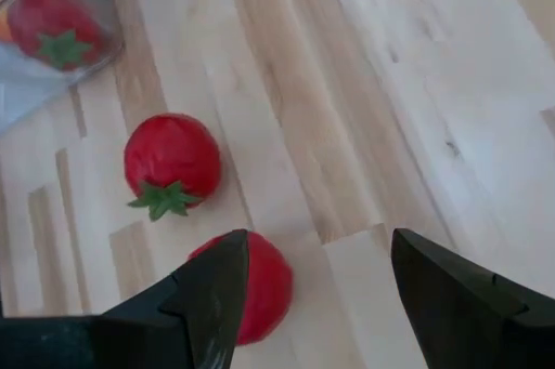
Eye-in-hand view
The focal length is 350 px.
Q1. Suppose a radar at the camera lens pinged once. Would the echo off the glossy red fruit seen at column 270, row 276 arrive before the echo off the green calyx seen at column 63, row 50?
A1. Yes

Q2. Would it be a mistake to describe the green calyx seen at column 63, row 50 as being to the right of the glossy red fruit seen at column 270, row 276 in this photo?
A2. Yes

Q3. With a horizontal ruler's zero at the left edge of the photo, which has the larger reading, the glossy red fruit seen at column 270, row 276 or the green calyx seen at column 63, row 50?
A3. The glossy red fruit

